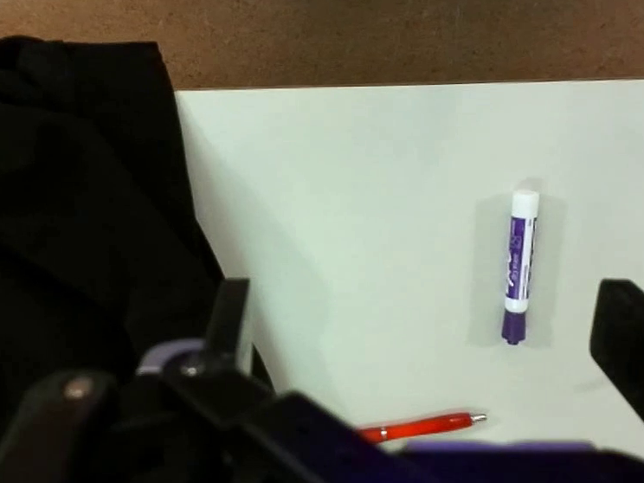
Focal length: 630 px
[INFO] how much farther the point at x=448, y=4 is than the point at x=555, y=241: 75 cm
[INFO] the point at x=448, y=4 to the point at x=383, y=434 dist: 97 cm
[INFO] the point at x=582, y=113 z-depth: 48 cm
[INFO] the point at x=454, y=299 depth: 52 cm
[INFO] the point at x=434, y=310 observed depth: 52 cm
[INFO] the point at x=376, y=207–the point at x=434, y=310 distance: 10 cm
[INFO] Distance (the point at x=555, y=241, the point at x=582, y=113): 10 cm
